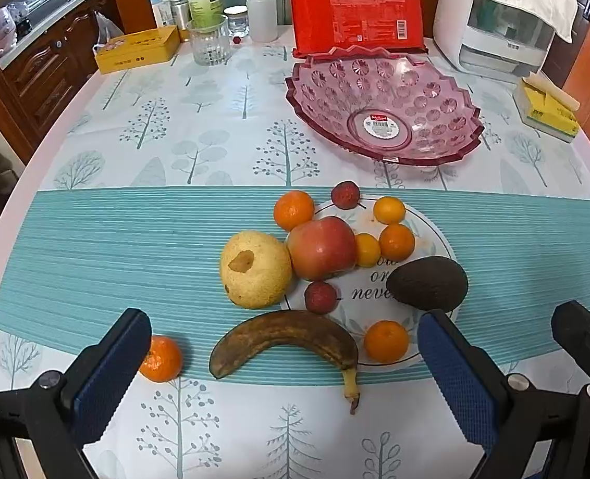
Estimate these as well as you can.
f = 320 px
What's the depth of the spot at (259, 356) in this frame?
Depth: 0.288 m.

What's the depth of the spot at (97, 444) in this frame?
Depth: 0.229 m.

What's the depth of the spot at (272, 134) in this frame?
Depth: 0.435 m.

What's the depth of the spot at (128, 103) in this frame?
Depth: 0.488 m.

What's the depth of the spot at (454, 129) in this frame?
Depth: 0.392 m.

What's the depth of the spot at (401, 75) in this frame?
Depth: 0.457 m.

